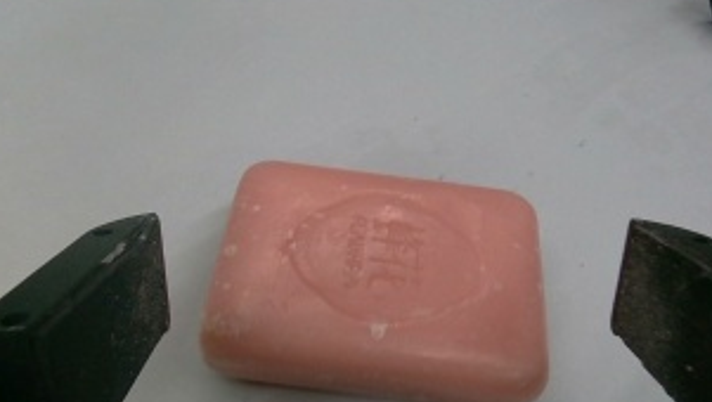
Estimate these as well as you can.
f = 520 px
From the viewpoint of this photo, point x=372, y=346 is 4 inches away.
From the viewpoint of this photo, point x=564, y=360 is 5 inches away.
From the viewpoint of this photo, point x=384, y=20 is 8 inches away.
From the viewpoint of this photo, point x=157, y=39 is 8 inches away.
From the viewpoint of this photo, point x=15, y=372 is 2 inches away.
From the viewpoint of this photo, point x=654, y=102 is 8 inches away.
